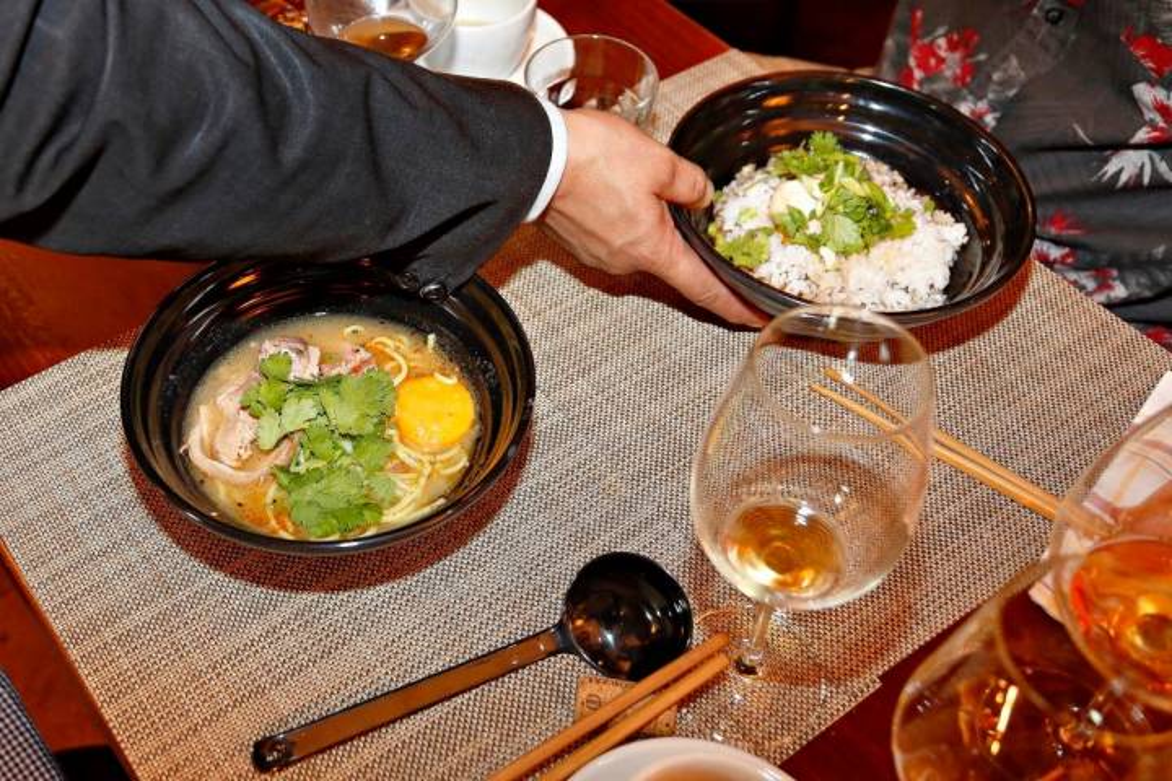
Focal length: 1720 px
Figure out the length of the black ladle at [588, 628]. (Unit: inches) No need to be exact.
~8 inches.
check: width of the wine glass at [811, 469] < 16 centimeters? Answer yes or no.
Yes.
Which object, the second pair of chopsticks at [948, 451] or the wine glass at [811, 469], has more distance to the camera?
The second pair of chopsticks.
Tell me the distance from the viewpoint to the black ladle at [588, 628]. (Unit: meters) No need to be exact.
~0.73 meters.
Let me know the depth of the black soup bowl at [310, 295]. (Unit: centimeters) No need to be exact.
~81 centimeters.
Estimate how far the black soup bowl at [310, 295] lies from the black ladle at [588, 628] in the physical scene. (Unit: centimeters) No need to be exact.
~21 centimeters.
